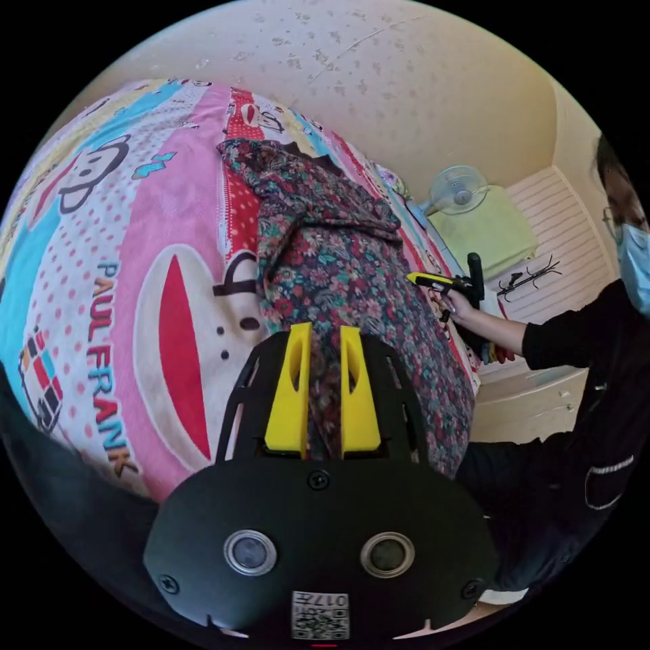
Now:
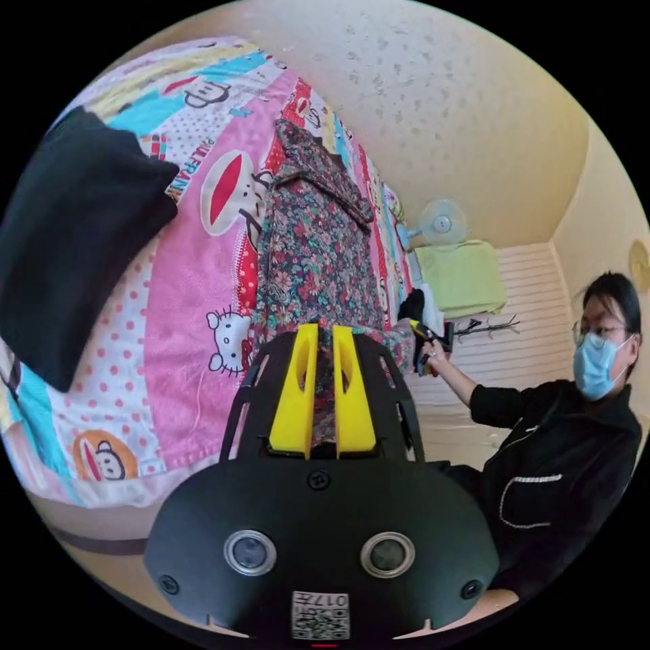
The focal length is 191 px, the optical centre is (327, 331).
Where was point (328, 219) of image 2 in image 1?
[362, 270]
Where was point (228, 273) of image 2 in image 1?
hidden
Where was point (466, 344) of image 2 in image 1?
[512, 299]
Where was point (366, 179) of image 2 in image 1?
[360, 169]
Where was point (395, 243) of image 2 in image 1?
[416, 227]
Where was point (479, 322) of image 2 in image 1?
[520, 274]
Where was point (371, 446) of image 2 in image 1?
on the gripper
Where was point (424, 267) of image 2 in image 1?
[445, 235]
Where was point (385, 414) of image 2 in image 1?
on the gripper
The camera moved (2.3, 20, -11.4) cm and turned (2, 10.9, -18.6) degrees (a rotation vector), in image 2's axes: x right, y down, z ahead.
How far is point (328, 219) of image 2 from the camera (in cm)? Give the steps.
Same point in image 1: (362, 270)
Lens distortion: too large to triangulate
Depth: about 42.3 cm
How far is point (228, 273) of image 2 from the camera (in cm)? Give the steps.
Same point in image 1: hidden, so can't triangulate
Depth: about 21.7 cm
